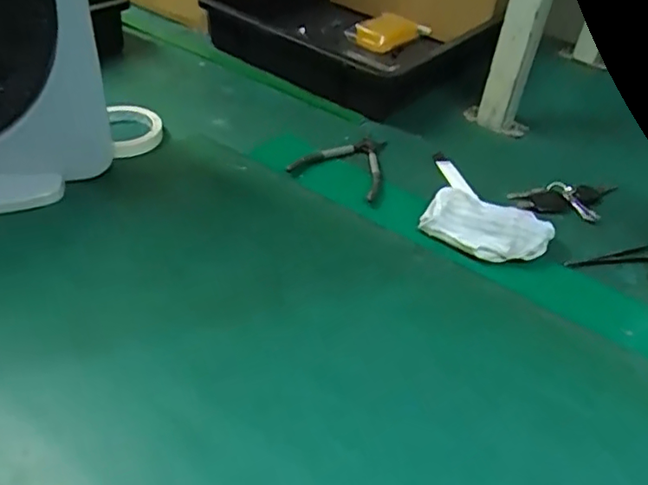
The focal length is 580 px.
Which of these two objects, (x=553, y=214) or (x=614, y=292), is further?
(x=553, y=214)

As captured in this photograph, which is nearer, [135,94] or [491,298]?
[491,298]

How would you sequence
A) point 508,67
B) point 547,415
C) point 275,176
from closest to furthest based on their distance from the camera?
point 547,415 → point 275,176 → point 508,67

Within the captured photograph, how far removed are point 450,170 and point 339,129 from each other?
0.15m

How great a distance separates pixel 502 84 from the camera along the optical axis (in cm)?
77.2

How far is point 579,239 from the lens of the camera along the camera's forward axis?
633 mm

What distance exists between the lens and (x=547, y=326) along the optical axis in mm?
530

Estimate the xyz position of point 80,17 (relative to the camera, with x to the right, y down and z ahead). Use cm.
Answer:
(-23.3, -21.5, 55.6)

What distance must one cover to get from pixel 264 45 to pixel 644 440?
2.325 ft

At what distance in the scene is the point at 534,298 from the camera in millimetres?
563

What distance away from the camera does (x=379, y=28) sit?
97.1 centimetres

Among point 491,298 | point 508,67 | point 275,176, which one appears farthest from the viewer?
point 508,67

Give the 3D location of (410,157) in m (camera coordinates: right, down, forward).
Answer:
(0.108, -0.107, 0.732)

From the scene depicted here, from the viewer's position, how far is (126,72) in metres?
0.75

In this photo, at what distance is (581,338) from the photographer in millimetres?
521

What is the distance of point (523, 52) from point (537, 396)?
0.47 meters

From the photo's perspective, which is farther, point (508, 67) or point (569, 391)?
point (508, 67)

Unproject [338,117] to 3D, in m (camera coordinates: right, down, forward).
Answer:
(0.019, -0.166, 0.773)

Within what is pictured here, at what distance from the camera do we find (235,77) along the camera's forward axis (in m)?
0.79

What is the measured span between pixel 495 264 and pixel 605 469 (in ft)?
0.74

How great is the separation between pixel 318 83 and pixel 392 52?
13.4 cm

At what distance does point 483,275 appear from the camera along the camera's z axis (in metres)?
0.58
